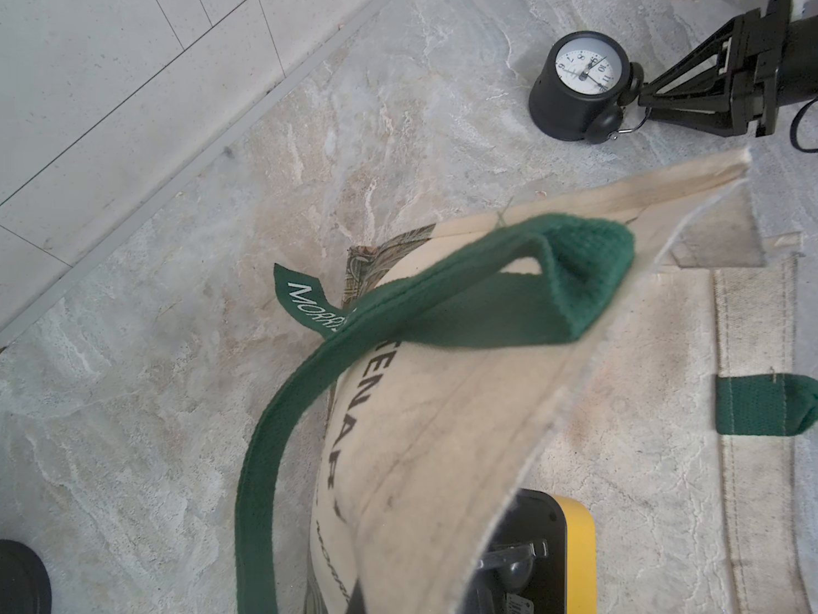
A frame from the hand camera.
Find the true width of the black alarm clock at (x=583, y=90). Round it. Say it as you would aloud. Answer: Nine centimetres
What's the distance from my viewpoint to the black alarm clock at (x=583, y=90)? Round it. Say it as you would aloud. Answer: Thirty-seven centimetres
